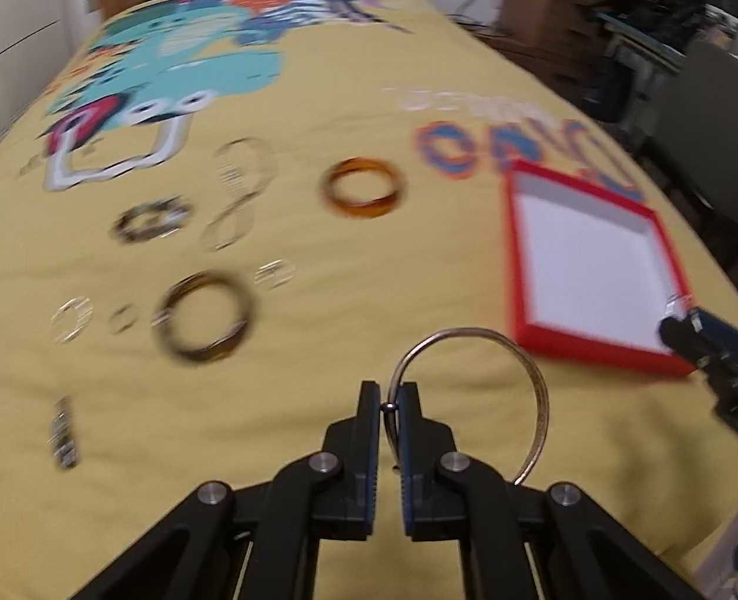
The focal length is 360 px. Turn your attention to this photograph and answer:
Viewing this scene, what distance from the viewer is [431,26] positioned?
2.868 ft

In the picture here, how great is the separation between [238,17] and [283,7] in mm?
162

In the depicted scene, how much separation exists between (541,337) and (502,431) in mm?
72

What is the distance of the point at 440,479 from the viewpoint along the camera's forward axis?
2.80 inches

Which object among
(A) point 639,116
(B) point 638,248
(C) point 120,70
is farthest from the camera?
(A) point 639,116

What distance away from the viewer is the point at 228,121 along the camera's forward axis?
0.395 meters

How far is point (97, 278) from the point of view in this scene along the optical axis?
0.849 feet

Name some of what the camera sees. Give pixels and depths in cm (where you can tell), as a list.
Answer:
- box [518,254]: 27.2 cm
- large plain metal hoop [540,395]
- amber bangle [363,190]
- dark brown bangle [204,322]
- chair [711,119]
- watch [64,433]

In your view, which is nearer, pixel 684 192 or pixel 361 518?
pixel 361 518

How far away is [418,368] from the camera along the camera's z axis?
0.237 meters

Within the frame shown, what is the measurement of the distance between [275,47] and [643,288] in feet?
2.569

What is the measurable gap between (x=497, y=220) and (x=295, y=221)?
0.191m

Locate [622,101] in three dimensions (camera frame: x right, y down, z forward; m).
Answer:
(1.236, -0.991, 1.252)

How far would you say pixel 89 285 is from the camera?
10.00 inches

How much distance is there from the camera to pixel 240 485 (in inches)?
7.39

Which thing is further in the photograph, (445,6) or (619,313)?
(445,6)

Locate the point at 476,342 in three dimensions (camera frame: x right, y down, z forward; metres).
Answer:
(0.078, 0.031, 0.254)

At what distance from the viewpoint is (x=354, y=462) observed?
0.256ft
